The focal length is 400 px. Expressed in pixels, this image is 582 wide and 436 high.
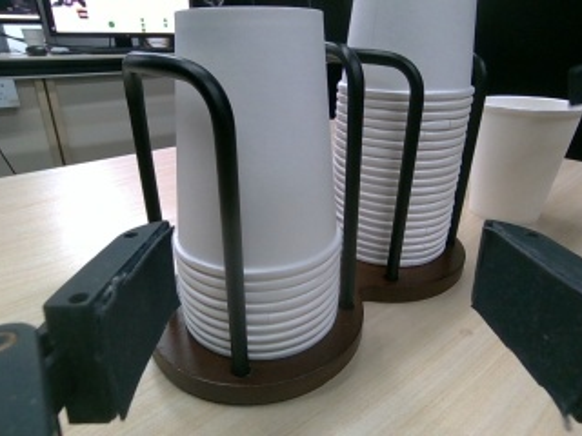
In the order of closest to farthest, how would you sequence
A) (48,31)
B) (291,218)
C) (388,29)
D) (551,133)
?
(291,218) → (388,29) → (551,133) → (48,31)

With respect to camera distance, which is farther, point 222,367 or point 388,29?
point 388,29

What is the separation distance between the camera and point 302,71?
0.136 meters

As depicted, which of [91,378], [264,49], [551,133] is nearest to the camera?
[91,378]

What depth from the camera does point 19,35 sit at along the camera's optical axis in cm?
157.4

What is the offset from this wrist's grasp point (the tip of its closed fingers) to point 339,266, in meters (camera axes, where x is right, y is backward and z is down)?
(0.014, -0.070, 0.015)

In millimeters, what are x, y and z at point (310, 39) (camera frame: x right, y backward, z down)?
(6, -135, -61)

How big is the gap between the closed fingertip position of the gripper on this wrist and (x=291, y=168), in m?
0.040

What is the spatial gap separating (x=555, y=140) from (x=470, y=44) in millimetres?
130

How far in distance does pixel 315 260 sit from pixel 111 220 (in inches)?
8.94

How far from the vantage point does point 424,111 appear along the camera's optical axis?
0.647ft

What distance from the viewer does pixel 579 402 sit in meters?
0.064

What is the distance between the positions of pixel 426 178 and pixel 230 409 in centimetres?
14.9

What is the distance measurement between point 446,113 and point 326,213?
0.090 metres

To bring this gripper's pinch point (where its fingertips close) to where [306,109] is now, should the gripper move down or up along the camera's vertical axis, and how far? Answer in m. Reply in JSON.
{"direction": "up", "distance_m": 0.046}

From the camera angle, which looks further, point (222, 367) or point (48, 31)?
point (48, 31)

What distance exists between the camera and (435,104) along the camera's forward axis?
0.196 meters

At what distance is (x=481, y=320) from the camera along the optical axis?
0.678ft

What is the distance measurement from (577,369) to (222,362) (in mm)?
130

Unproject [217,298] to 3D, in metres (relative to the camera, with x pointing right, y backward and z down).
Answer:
(-0.030, -0.161, 0.033)

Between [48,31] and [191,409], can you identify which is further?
[48,31]

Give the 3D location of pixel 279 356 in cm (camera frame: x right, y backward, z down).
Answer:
(-0.5, -16.8, 5.9)

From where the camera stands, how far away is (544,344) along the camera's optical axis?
72 millimetres

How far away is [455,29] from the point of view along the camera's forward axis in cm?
18.8

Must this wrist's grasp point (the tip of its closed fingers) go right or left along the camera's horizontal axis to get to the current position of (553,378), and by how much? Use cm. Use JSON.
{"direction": "right", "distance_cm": 3.8}

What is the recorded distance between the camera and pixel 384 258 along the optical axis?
23.1cm

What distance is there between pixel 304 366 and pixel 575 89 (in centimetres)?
23.0
